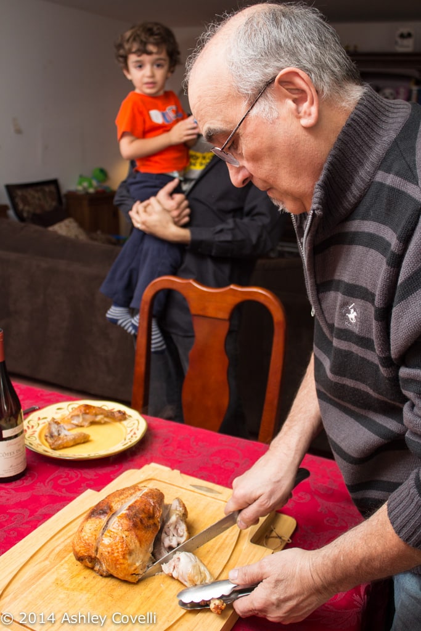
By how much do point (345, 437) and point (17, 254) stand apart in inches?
121

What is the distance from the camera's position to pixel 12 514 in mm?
1070

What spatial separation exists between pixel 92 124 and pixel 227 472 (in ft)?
24.3

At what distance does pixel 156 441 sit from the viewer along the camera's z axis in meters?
1.36

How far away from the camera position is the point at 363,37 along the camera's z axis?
7992 millimetres

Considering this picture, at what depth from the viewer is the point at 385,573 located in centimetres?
82

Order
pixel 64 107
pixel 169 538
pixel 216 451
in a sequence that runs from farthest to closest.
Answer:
pixel 64 107 > pixel 216 451 > pixel 169 538

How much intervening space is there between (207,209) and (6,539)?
4.98 ft

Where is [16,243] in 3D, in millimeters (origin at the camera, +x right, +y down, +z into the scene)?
(-1284, -475, 3938)

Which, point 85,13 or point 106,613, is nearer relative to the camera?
point 106,613

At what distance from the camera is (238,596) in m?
0.86

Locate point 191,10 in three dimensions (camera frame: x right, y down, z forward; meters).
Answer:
(-0.24, -3.80, 7.42)

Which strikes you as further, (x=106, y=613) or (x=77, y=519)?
(x=77, y=519)

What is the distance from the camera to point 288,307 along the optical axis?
285 centimetres

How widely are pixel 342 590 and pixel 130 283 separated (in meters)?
1.71

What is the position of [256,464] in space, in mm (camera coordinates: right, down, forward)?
(88, 287, 1149)

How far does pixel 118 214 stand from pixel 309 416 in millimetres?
7315

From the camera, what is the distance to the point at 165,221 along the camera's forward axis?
7.18 feet

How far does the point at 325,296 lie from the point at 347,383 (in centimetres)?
15

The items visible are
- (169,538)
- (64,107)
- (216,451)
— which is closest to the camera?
(169,538)

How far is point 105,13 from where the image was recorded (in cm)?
757

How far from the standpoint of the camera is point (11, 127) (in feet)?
21.7
